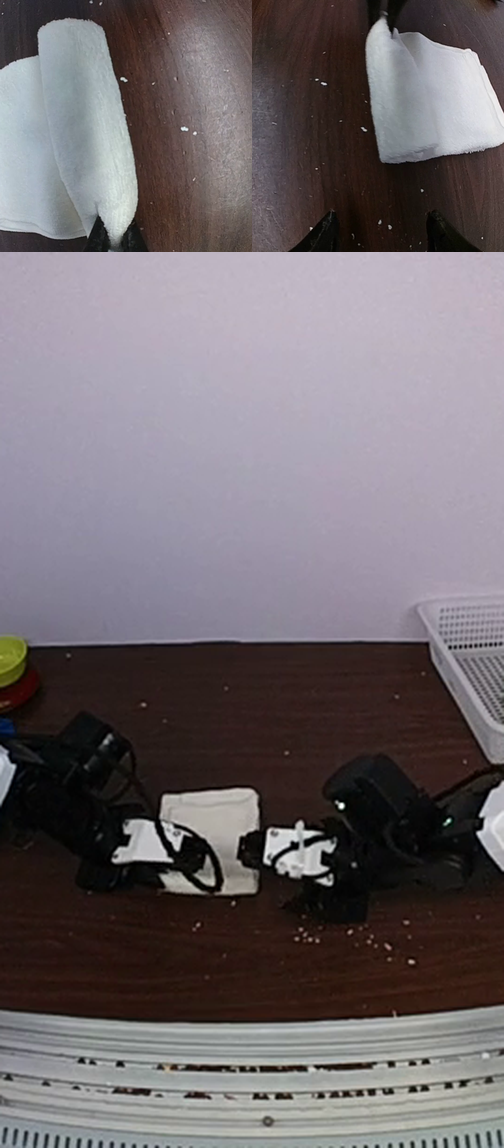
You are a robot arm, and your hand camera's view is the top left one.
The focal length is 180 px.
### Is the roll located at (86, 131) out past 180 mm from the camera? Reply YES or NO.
NO

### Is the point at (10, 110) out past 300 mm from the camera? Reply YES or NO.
NO

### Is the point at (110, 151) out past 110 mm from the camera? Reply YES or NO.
NO

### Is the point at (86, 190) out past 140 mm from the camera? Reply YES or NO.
NO

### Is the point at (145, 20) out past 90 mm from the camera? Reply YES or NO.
YES

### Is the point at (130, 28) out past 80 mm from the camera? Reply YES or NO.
YES

